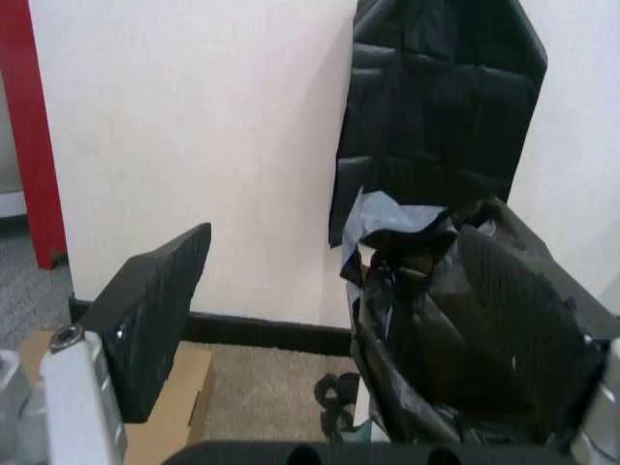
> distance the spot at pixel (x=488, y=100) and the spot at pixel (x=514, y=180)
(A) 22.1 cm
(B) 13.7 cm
(B) 13.7 cm
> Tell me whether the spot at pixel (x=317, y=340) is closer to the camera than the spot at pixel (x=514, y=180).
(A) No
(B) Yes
(A) No
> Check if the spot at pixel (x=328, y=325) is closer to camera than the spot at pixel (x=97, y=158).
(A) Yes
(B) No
(B) No
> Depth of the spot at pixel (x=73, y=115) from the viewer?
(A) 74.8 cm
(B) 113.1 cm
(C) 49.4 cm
(C) 49.4 cm
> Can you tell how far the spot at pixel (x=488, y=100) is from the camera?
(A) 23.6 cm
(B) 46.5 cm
(B) 46.5 cm
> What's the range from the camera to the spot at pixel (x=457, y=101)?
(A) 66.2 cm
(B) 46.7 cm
(B) 46.7 cm
